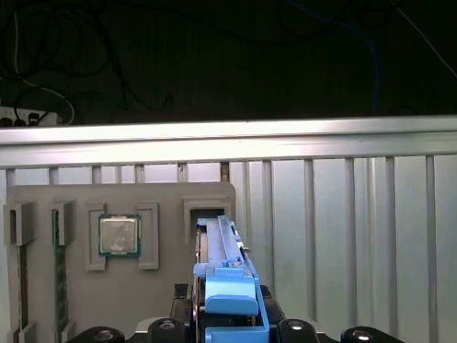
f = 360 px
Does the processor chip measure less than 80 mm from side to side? yes
